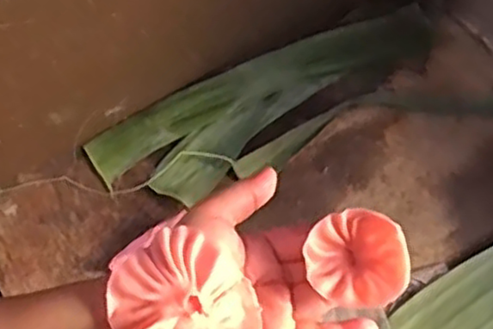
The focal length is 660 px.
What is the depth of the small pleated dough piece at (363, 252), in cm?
34.9
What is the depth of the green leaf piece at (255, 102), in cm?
66.6
